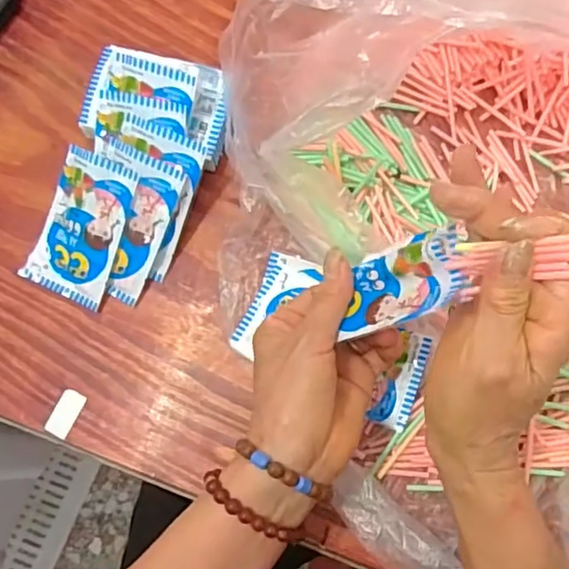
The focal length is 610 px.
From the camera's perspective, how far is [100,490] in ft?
3.481

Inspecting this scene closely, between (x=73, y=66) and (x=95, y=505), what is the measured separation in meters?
0.791

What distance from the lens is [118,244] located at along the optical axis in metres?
0.448

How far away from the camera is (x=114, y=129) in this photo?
45.4cm

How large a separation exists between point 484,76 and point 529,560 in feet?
1.140

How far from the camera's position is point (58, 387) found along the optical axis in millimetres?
444

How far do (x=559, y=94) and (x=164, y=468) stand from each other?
0.400 meters

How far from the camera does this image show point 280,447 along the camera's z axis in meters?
0.309

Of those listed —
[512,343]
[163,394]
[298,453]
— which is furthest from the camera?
[163,394]

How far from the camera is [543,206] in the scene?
0.448 m

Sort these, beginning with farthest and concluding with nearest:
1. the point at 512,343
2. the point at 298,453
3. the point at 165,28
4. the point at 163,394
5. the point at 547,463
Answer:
the point at 165,28 → the point at 163,394 → the point at 547,463 → the point at 298,453 → the point at 512,343

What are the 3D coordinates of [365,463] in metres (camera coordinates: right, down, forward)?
(0.056, 0.123, 0.404)

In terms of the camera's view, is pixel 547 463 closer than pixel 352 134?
Yes

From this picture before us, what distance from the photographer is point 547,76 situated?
453mm

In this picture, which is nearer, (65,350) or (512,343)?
(512,343)

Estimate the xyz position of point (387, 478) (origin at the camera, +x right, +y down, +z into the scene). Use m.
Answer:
(0.071, 0.133, 0.403)

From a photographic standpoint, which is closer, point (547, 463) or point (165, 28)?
point (547, 463)

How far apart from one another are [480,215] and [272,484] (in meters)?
0.171

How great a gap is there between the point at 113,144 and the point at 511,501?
351 millimetres

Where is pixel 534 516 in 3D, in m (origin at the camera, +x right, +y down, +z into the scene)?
(0.126, 0.117, 0.291)

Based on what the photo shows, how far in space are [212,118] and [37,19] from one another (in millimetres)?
184

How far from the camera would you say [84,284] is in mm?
453

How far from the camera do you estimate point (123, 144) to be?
449mm
